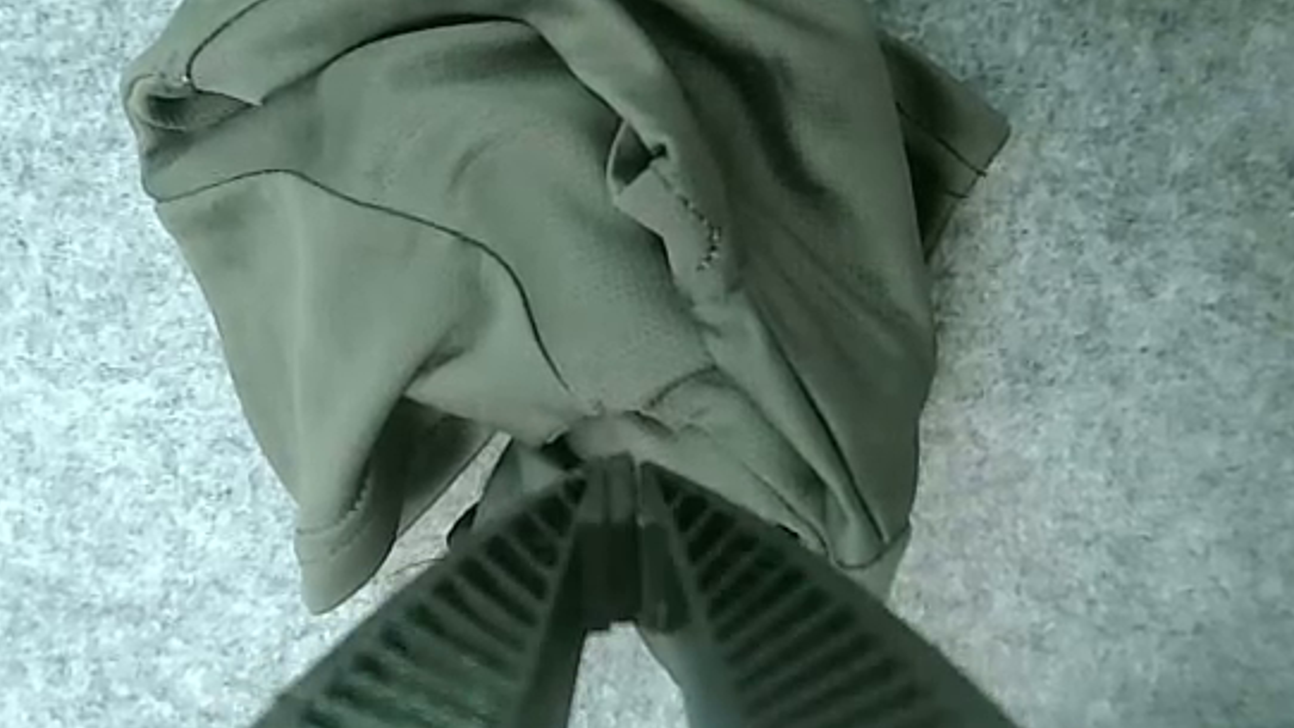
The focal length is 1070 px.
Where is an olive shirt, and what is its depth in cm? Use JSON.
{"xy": [538, 161], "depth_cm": 18.7}
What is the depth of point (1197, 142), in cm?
22.2
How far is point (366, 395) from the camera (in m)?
0.20
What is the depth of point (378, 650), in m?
0.10
